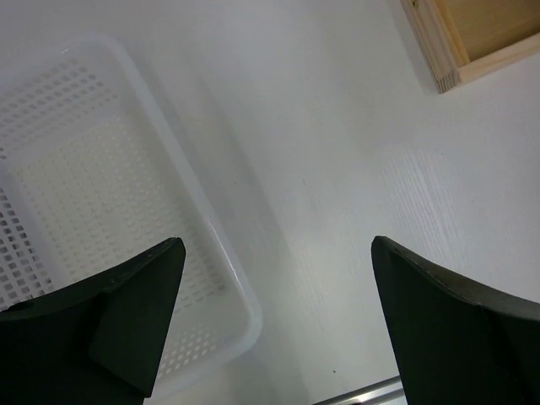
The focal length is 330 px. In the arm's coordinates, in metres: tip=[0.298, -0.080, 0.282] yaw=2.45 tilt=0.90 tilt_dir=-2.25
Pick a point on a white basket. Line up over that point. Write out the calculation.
White basket: pixel (99, 185)
Spot straight below the gripper: (281, 224)
Gap right in the picture ≈ -0.230 m
Gap up in the picture ≈ 0.049 m
Picture right, in the arm's axes = (cos(yaw), sin(yaw)) = (cos(2.45), sin(2.45)) = (-0.770, 0.638)
Picture up, in the arm's axes = (-sin(yaw), cos(yaw)) = (-0.638, -0.770)
Move = gap right * picture right + gap up * picture up = -0.230 * (-0.770, 0.638) + 0.049 * (-0.638, -0.770) = (0.146, -0.184) m
New position = tip + move = (0.298, -0.080) + (0.146, -0.184) = (0.444, -0.264) m
Length of the move = sqrt(0.146^2 + (-0.184)^2) = 0.235 m
Lined up before the move (within 0.02 m)? 0.235 >= 0.02, so no
